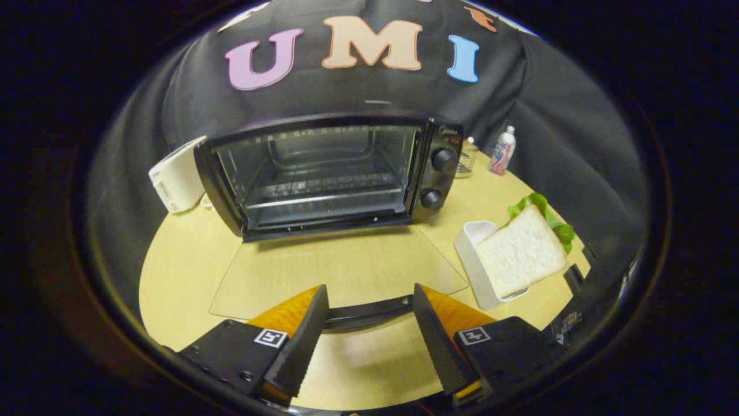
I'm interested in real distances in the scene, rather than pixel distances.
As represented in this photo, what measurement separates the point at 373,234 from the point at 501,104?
1.01m

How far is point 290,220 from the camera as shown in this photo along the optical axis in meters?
0.26

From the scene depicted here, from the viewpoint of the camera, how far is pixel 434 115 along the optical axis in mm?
207

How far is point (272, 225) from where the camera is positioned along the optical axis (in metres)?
0.25

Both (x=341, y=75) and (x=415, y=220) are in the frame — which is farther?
(x=341, y=75)

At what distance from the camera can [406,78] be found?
0.52 meters

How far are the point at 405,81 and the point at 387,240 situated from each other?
0.67m

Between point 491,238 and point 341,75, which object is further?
point 341,75

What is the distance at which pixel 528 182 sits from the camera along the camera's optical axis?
29.39 inches

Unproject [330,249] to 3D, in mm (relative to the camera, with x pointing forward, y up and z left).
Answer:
(268, -56, 63)

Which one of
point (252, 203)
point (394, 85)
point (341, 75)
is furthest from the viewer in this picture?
point (394, 85)

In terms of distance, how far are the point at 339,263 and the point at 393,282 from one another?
7.9 cm

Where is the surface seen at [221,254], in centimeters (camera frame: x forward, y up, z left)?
(23.3, -7.4, 25.2)

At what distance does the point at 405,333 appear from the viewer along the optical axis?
0.17 metres

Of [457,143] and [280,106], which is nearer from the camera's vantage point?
[457,143]

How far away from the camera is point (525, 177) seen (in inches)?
29.75

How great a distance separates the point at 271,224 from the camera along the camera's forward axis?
0.831ft

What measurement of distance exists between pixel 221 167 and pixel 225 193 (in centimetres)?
4.1

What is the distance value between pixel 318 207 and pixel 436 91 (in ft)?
2.34

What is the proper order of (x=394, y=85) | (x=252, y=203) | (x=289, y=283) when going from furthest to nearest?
(x=394, y=85)
(x=252, y=203)
(x=289, y=283)

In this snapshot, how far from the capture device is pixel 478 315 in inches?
3.29

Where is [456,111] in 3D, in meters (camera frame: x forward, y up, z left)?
(0.644, 0.520, -0.358)

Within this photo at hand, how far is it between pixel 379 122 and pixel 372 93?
539mm
